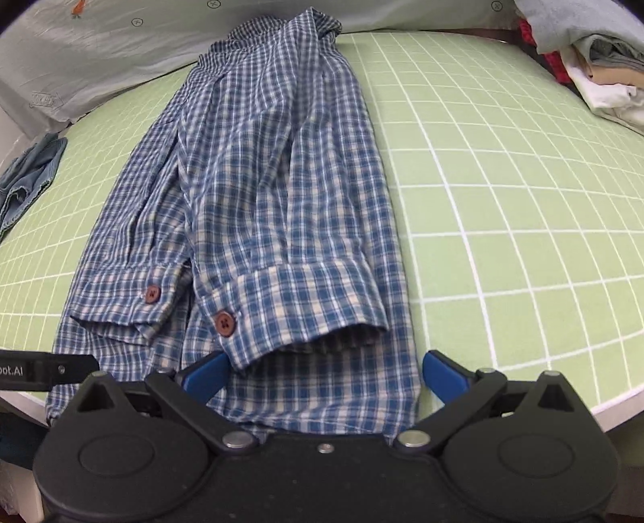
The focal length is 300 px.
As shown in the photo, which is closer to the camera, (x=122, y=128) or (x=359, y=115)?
(x=359, y=115)

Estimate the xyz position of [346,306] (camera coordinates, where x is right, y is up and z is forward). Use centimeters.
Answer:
(0.7, -1.2, 13.1)

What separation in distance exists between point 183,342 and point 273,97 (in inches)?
8.58

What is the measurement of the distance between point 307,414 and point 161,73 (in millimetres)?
727

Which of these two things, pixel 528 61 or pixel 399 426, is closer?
pixel 399 426

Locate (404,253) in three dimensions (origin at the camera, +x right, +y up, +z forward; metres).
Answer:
(0.047, 0.016, 0.185)

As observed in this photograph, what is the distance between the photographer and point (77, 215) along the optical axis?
0.264 metres

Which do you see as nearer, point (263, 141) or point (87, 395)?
point (87, 395)

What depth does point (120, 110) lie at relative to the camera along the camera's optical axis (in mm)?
424

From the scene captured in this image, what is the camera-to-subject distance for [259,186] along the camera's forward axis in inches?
7.97

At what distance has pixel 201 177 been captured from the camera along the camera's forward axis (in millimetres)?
209

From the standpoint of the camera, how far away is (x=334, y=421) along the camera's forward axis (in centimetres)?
12.3

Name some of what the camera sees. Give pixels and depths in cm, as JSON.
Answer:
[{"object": "buttoned cuff", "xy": [294, 306], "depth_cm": 13.8}]

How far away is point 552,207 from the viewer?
192 millimetres

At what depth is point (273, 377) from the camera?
5.52 inches

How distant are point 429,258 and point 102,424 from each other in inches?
7.15

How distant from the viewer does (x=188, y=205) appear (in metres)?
0.195

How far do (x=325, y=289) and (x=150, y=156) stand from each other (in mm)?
276
